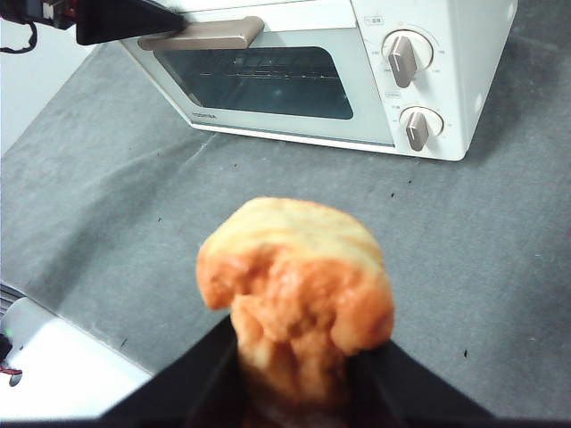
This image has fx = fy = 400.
what is distance between the golden-orange bread at pixel (x=294, y=276) and point (x=62, y=247)
Report lengths in centimetres. Roughly is fine. -> 60 centimeters.
Guess how far the golden-orange bread at pixel (x=294, y=276) is from the lens. Report lengths in centimetres. Roughly is fine. -> 8 centimeters.
the depth at point (x=396, y=211)? Report lengths in centimetres. Roughly is fine. -> 40 centimeters.
what depth is point (x=522, y=288) at
Report lengths in centimetres. Roughly is fine. -> 32 centimeters.
What's the depth to point (x=62, y=247)? Report lengths in centimetres. Roughly is fine. -> 58 centimeters.
Figure out whether point (x=256, y=189) or point (x=181, y=344) is nearer the camera. -> Point (x=181, y=344).
Need the closer of point (x=449, y=146) and point (x=38, y=286) to the camera. -> Point (x=449, y=146).
